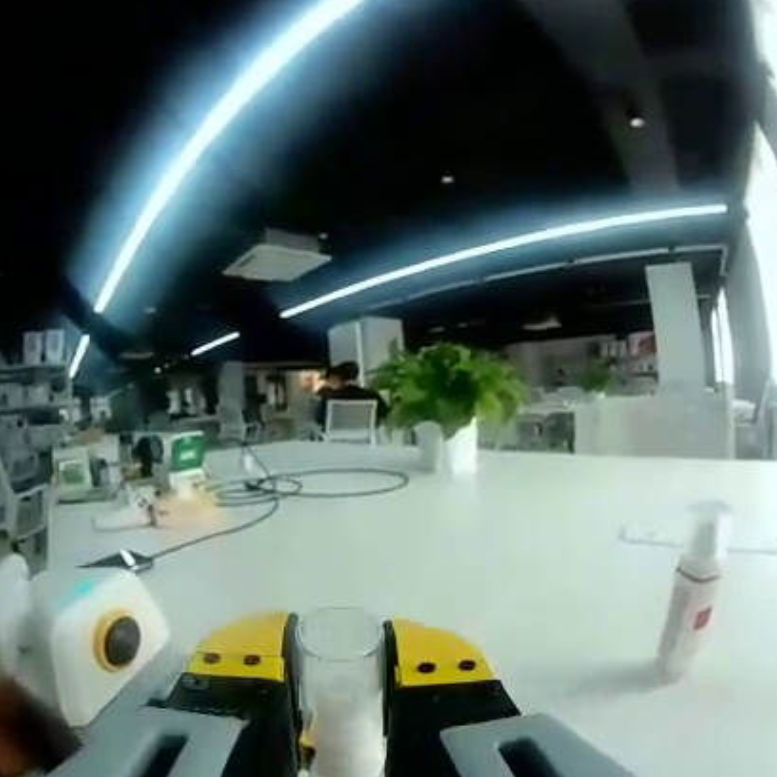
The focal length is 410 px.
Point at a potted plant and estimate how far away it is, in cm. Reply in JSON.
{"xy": [444, 385], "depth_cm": 82.7}
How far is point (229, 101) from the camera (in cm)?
144.5
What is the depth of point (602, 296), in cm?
402.2
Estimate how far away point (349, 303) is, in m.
4.651
